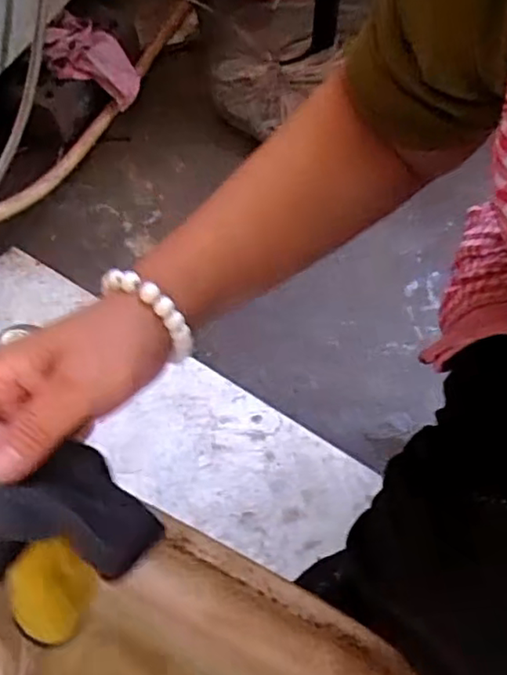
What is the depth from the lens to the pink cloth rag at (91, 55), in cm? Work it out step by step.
Opposite edges: (45, 34), (140, 83)
Physical size across the view ≈ 18.3 cm
Apparent size = sqrt((140 - 45)^2 + (83 - 34)^2) = 107 px
Focal length ≈ 620 px
Distance = focal length * physical size / apparent size = 620 * 18.3 / 107 = 106.0 cm
